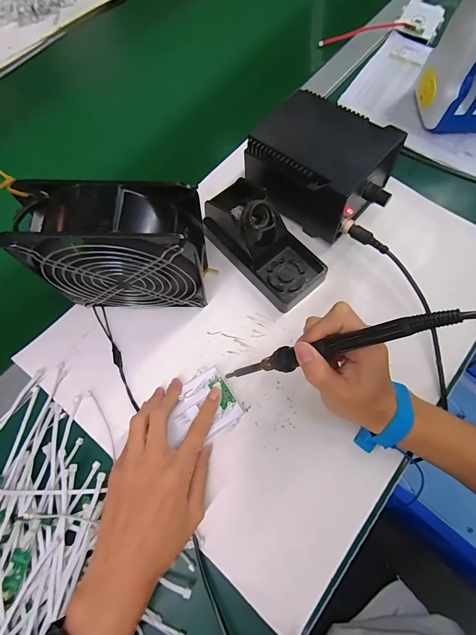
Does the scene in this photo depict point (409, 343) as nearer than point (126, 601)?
No

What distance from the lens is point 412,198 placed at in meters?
0.429

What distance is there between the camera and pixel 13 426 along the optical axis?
332 millimetres

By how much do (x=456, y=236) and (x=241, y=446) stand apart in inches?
14.84

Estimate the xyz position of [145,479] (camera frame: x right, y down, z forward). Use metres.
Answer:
(-0.078, 0.135, 0.265)

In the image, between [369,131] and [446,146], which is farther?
[446,146]

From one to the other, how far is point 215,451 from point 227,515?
5.8cm

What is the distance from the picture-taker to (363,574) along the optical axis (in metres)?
0.441

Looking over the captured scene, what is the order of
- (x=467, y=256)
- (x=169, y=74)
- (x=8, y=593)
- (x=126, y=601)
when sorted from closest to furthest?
(x=126, y=601)
(x=8, y=593)
(x=467, y=256)
(x=169, y=74)

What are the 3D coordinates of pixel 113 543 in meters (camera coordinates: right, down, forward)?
(-0.097, 0.176, 0.246)

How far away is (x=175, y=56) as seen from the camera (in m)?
0.647

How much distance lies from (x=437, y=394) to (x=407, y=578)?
65.1 cm

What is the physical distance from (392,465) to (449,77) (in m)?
0.461

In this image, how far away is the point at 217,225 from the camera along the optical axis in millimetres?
383

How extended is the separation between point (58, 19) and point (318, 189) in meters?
0.577

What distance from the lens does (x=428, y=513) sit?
0.672 meters

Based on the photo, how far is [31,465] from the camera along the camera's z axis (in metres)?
0.312

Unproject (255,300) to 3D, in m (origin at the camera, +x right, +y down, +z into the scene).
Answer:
(0.021, -0.020, 0.377)

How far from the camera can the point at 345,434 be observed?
0.325 meters

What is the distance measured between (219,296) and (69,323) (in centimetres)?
17.6

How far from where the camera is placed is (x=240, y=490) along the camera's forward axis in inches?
12.24

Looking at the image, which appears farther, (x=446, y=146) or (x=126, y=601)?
(x=446, y=146)

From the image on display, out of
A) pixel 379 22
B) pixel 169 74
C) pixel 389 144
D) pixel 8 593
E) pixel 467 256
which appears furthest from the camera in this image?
pixel 169 74
